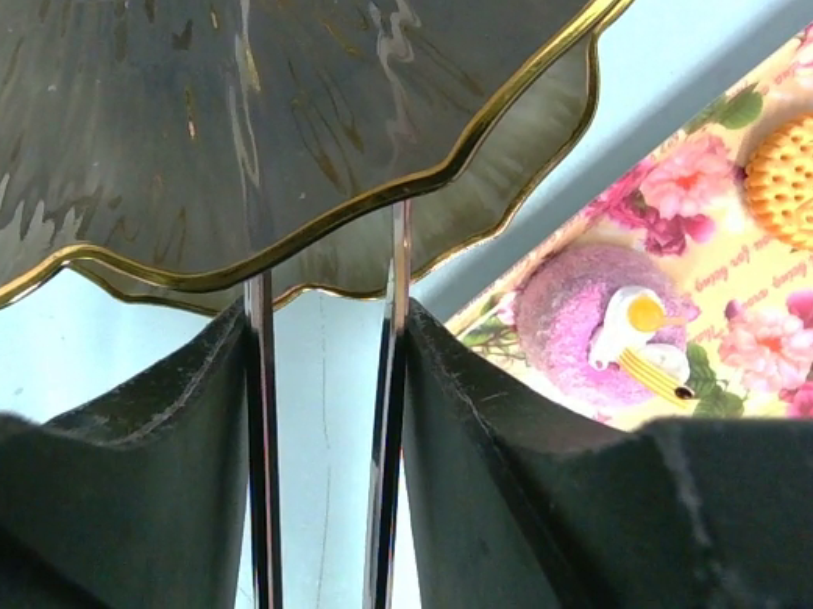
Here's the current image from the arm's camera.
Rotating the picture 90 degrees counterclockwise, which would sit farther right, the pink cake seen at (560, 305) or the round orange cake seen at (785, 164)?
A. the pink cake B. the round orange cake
A
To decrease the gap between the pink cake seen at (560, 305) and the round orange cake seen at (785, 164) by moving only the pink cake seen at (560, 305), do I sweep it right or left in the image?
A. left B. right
B
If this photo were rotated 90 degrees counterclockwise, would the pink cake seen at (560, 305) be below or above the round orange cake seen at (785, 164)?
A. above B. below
B
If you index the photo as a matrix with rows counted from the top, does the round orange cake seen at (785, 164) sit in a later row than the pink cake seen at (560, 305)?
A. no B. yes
A
